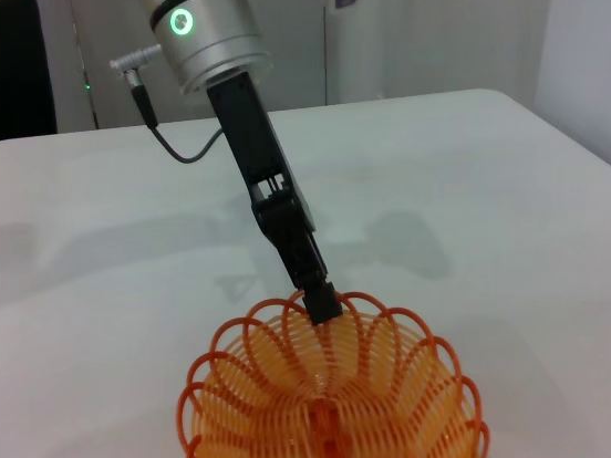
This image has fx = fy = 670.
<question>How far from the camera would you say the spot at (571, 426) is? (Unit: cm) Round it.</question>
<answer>38 cm</answer>
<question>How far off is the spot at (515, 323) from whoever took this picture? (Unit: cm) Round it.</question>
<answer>46 cm</answer>
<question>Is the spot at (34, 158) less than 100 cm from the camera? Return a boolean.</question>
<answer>True</answer>
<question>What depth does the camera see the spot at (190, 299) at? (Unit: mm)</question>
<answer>484 mm</answer>
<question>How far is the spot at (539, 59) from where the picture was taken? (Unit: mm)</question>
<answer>828 mm</answer>
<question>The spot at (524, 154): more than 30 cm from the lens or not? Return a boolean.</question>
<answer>True</answer>
